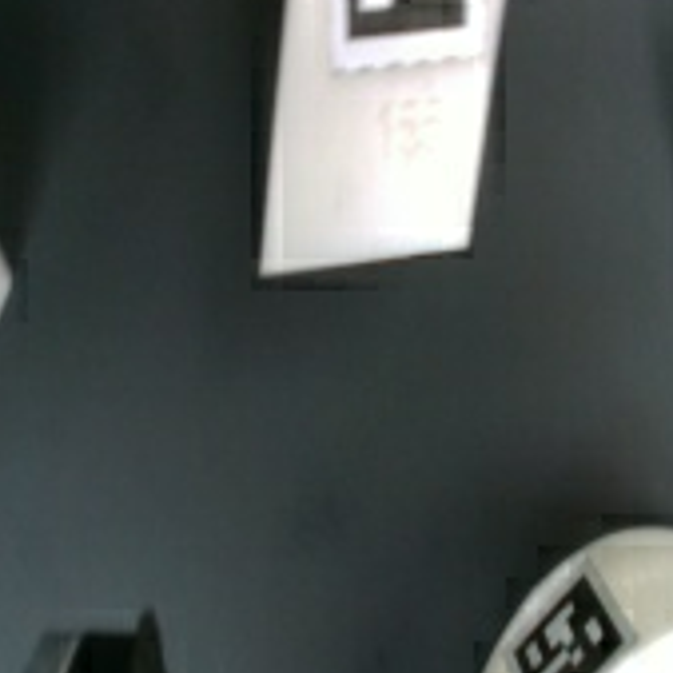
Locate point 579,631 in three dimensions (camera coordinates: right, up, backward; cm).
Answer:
(5.4, -3.7, -13.5)

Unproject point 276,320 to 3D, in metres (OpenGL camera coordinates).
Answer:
(-0.013, 0.002, -0.142)

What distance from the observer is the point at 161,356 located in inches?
5.59

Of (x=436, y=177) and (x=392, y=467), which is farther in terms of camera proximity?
(x=392, y=467)

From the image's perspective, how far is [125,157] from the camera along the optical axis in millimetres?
137

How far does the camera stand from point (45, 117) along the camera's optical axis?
0.445ft

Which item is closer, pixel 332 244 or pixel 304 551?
pixel 332 244

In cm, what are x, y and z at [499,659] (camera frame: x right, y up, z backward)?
(4.0, -4.4, -15.0)

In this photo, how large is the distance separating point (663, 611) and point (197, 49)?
117 mm

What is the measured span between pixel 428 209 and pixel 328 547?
62 mm

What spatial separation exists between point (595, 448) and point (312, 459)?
6.8 centimetres

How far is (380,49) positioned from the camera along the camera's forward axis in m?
0.101

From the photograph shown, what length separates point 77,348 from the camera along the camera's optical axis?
0.141 m

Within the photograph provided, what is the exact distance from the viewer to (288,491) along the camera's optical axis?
5.78 inches

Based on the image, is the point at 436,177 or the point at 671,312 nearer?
the point at 436,177

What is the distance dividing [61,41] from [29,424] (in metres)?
0.047

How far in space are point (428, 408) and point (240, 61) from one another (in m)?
0.060

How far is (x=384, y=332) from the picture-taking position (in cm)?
14.3

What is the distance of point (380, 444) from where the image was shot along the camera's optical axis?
14.6 centimetres

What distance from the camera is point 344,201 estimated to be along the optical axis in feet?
0.341
